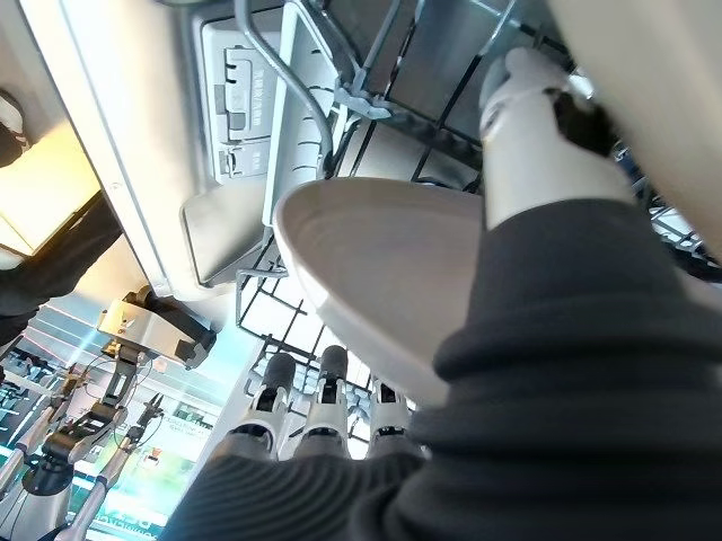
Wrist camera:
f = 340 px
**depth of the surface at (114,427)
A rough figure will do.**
about 165 cm

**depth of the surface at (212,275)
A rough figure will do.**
about 39 cm

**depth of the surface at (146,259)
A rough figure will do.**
about 32 cm

